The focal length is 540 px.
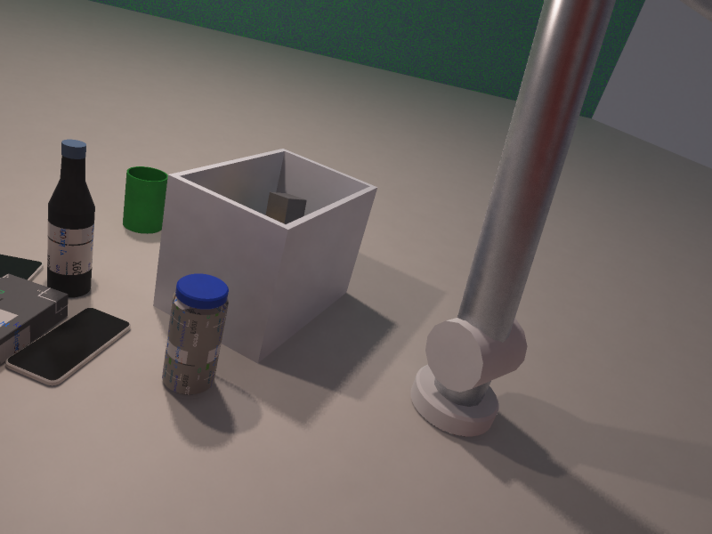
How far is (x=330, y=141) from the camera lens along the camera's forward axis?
6.691 ft

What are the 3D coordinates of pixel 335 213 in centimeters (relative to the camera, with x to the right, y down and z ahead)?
(-3.2, -8.2, 82.6)

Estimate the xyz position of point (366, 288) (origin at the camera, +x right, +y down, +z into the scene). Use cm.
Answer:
(2.0, 4.4, 108.9)

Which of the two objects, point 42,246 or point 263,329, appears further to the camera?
point 42,246

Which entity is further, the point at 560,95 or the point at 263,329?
the point at 263,329

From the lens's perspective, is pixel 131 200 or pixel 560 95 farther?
pixel 131 200

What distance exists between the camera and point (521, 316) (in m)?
1.162

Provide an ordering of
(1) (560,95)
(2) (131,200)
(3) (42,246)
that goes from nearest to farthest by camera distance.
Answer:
(1) (560,95) < (3) (42,246) < (2) (131,200)

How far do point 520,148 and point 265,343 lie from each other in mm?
439

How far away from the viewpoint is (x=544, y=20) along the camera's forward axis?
616 mm

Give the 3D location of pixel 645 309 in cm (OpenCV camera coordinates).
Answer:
(73.7, 10.8, 138.6)

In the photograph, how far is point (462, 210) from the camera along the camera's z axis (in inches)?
67.39

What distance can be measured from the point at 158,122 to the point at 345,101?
135.4cm

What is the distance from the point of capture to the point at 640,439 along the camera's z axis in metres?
0.883

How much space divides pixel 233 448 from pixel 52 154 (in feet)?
3.140

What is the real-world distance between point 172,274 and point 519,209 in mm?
504

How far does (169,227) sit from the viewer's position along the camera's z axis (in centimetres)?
78.8

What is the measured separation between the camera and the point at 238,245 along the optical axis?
744 millimetres

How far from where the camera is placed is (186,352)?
0.668m

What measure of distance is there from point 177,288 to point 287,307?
199 millimetres

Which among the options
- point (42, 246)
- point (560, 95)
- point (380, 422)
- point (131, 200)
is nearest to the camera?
point (560, 95)

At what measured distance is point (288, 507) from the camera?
1.959 ft

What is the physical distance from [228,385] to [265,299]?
0.417 ft
